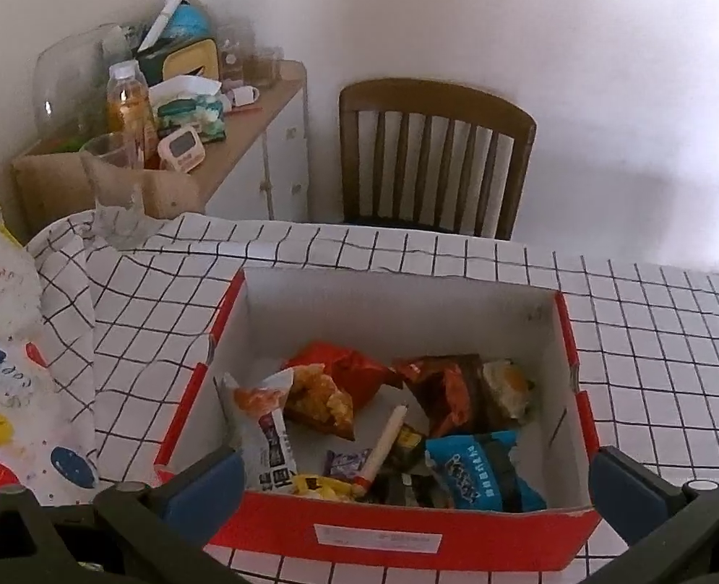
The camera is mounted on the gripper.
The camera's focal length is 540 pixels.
A string stretched from the spot at pixel (76, 162) to the spot at pixel (235, 214) would measure 266mm.
Out of the spot at pixel (621, 441) and the spot at pixel (354, 172), closest to the camera is the spot at pixel (621, 441).
The distance from the camera to the spot at pixel (681, 315) is 548mm.
Depth-wise, of the spot at pixel (234, 294) and the spot at pixel (235, 214), the nearer is the spot at pixel (234, 294).
